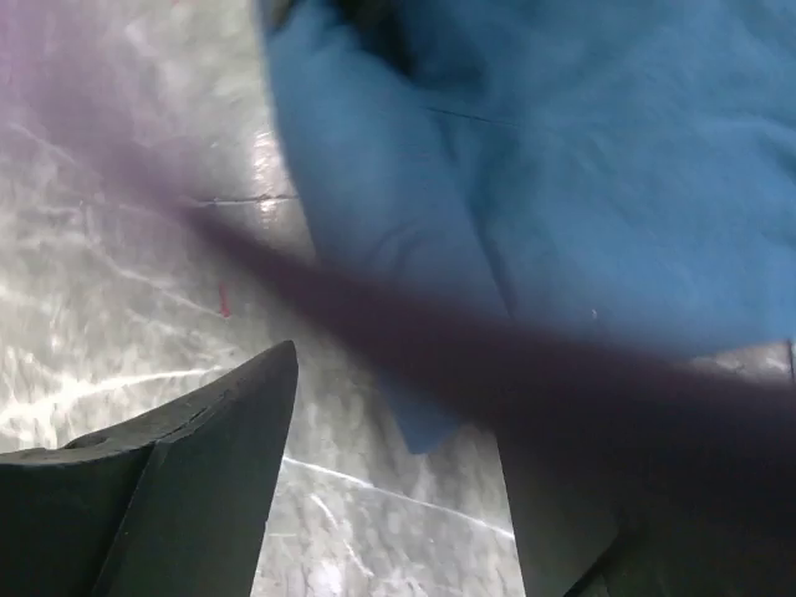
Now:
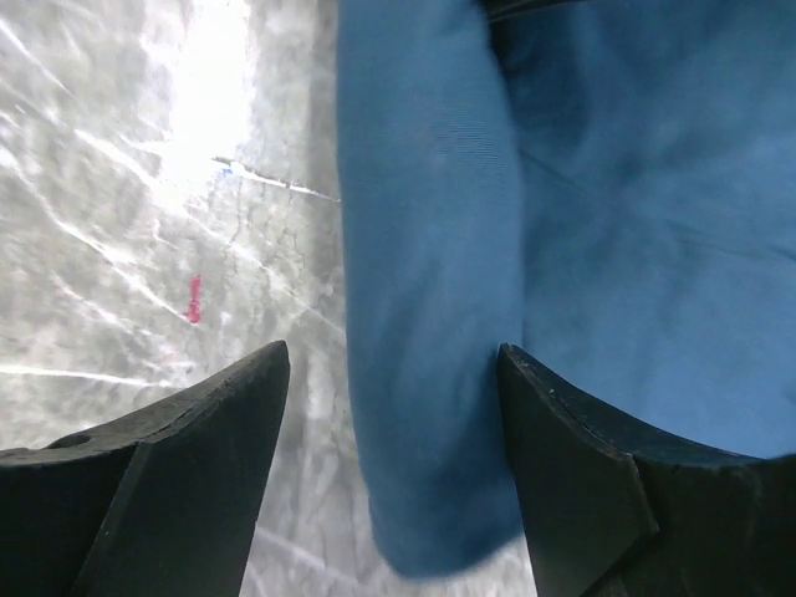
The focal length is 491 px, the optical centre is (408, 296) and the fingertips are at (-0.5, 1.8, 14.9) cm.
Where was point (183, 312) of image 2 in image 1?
[217, 311]
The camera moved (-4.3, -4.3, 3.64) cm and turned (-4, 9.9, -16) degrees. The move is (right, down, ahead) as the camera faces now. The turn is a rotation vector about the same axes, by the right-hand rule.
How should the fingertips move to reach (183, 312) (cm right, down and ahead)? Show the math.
In image 1: (217, 311)
Lens distortion: small
Without the rotation = (217, 311) rotated by (4, -9.9, 16) degrees = (120, 206)
Disparity in y = 206 - 312 = -106 px
Pixels from centre = 206 - 296 = -90 px
Depth = (focal length * move down - pixels from centre * move ahead) / disparity = (491 * (-4.3) - (-90) * 3.64) / (-106) = (-2111.3 - (-327.6)) / (-106) = -1783.7 / (-106) = 16.8 cm
Right of the camera = (x - centre x) * depth / focal length = (183 - 408) * 16.8 / 491 = -7.7 cm
Down from the camera = (y - centre y) * depth / focal length = (312 - 296) * 16.8 / 491 = 0.5 cm
Offset = (right, down, depth) - fingertips = (-7.7, 0.5, 16.8) - (-0.5, 1.8, 14.9) = (-7.2, -1.3, 1.9) cm
Between the fingers? no
